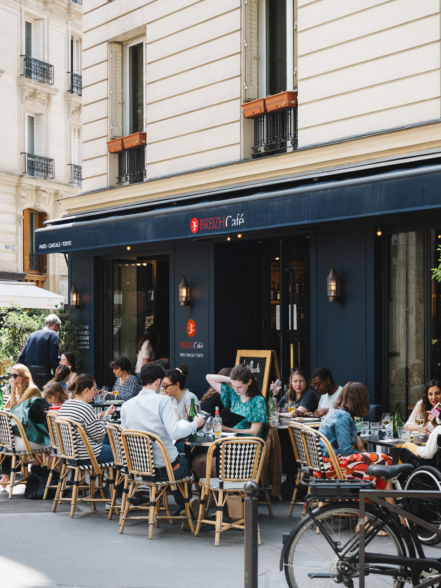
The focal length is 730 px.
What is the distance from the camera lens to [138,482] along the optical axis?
6.58 meters

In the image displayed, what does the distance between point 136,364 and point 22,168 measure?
47.4 feet

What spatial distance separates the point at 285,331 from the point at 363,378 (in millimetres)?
1921

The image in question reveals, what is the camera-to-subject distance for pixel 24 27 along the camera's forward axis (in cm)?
2536

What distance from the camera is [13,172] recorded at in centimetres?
2500

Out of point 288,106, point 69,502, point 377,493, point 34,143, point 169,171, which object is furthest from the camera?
point 34,143

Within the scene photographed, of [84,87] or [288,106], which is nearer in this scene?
[288,106]

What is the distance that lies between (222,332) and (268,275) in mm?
1169

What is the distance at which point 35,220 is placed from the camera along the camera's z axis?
26.5m

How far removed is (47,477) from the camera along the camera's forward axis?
326 inches

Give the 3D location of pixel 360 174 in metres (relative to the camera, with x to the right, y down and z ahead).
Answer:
(1.68, -1.43, 8.73)

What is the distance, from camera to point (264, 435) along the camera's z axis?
7.27m

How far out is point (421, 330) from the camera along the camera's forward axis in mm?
8664

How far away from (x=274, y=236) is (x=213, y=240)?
45.9 inches

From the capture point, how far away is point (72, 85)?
27.9m

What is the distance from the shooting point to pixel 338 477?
617 cm

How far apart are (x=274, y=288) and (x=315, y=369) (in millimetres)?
2153

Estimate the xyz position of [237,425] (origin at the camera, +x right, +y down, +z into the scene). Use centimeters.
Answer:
(17, 131, 729)

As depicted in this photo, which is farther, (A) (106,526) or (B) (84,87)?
(B) (84,87)

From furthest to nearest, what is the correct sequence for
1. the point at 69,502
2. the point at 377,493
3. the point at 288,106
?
the point at 288,106, the point at 69,502, the point at 377,493

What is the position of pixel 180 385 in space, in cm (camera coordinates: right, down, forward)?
(-45, 103, 817)

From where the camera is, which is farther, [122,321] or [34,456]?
[122,321]

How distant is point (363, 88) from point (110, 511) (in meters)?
5.76
